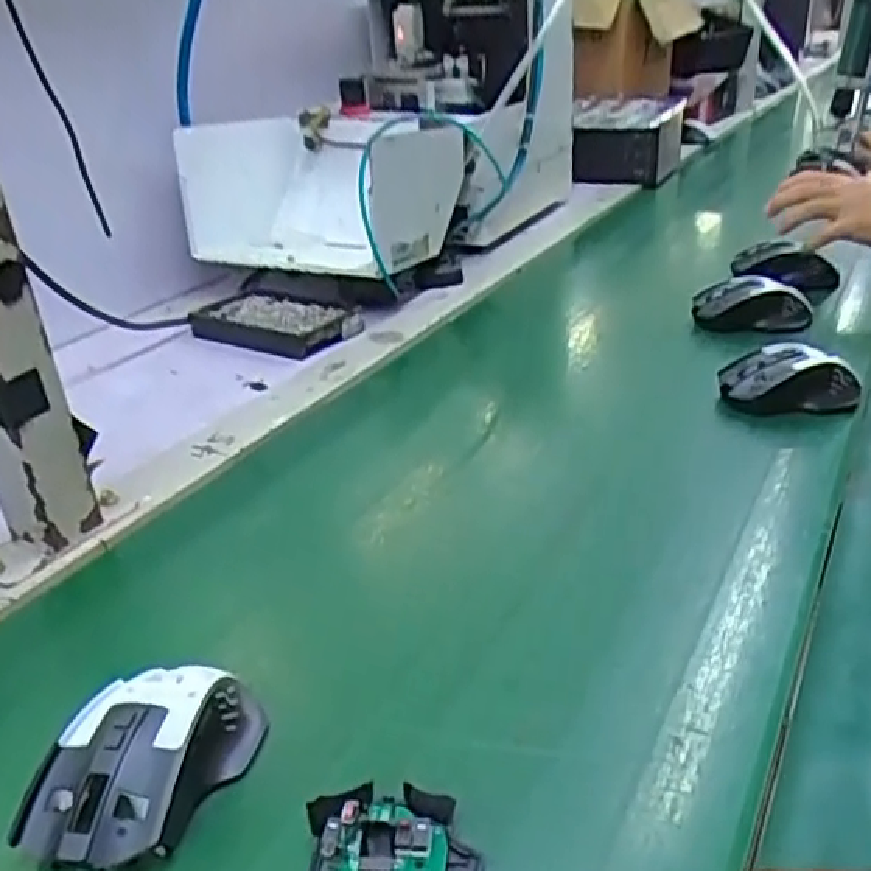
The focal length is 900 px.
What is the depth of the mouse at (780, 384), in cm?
70.3
